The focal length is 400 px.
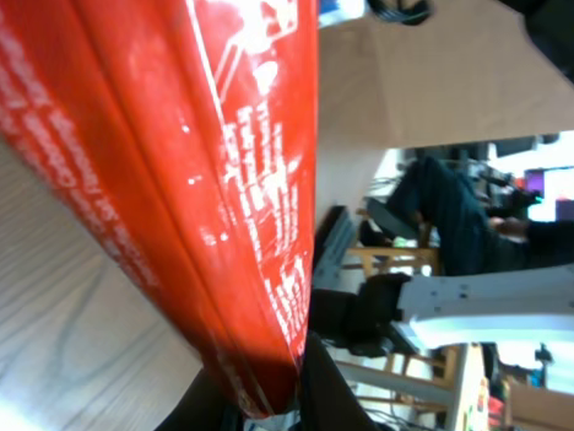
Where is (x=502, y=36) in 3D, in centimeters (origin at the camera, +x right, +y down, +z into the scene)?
(39.3, -32.9, 75.0)

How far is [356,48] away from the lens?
760mm

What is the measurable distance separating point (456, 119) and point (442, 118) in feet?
0.10

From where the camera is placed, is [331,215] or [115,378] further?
[331,215]

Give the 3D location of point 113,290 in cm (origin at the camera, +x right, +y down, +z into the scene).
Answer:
(-14.1, 6.1, 31.4)

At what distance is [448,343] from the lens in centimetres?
40.5

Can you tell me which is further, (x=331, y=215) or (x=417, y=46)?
(x=417, y=46)

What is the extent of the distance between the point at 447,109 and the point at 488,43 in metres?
0.15

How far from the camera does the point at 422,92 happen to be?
871 millimetres

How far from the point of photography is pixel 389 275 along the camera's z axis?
47.4cm

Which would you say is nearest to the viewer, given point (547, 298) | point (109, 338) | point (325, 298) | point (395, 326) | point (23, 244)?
point (23, 244)

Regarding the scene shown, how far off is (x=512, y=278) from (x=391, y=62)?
0.61 metres

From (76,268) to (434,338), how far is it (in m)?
0.34

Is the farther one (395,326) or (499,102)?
(499,102)

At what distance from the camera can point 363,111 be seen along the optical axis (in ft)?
2.59

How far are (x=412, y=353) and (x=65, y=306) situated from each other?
1.120 ft

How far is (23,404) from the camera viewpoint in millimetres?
254

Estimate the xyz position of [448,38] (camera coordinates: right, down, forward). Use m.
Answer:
(0.311, -0.343, 0.789)

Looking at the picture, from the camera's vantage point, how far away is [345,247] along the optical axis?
668 mm

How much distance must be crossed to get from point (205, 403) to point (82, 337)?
27.6 cm

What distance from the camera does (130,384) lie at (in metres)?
0.33

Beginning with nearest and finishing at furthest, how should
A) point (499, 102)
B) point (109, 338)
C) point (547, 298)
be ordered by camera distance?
point (109, 338) → point (547, 298) → point (499, 102)

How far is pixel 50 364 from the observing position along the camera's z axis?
27.0 cm
